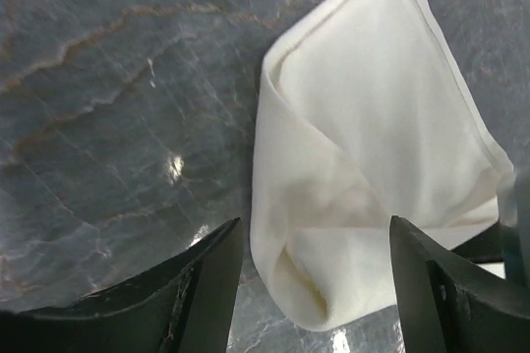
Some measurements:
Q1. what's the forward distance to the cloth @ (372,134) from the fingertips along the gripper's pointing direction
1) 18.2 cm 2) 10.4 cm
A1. 2

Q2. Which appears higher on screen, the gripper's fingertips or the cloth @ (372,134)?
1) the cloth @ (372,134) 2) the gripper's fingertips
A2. 1

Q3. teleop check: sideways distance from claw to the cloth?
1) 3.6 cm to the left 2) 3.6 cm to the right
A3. 2

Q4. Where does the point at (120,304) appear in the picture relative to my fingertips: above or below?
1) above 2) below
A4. 2

